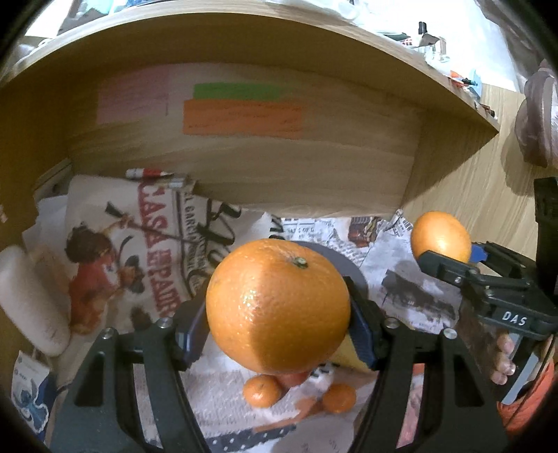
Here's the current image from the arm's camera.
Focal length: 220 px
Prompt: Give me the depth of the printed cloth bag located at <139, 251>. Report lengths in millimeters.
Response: 258 mm

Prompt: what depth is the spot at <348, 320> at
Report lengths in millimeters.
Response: 84 mm

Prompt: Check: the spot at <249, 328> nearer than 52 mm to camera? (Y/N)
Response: N

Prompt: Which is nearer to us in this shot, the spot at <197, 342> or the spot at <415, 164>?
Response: The spot at <197, 342>

